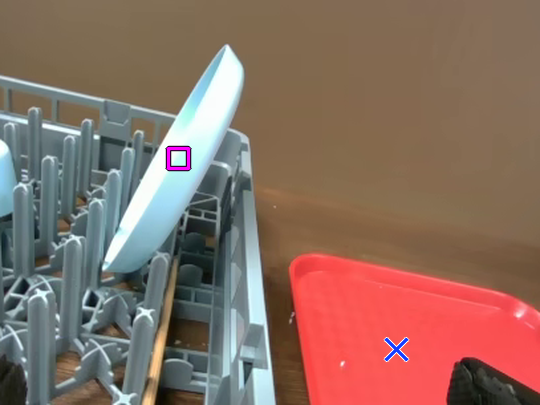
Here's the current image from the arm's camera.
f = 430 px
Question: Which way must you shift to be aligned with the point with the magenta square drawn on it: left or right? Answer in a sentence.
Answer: With respect to the fingers, the point with the magenta square drawn on it is located on the left.

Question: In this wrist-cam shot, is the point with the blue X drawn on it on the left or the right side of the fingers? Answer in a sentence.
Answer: Relative to my fingers, the point with the blue X drawn on it is on my right.

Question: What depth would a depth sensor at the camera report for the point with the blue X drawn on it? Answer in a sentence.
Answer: The point with the blue X drawn on it is at a depth of 0.38 m.

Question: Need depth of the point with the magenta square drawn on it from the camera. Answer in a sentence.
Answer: The depth of the point with the magenta square drawn on it is 0.23 m.

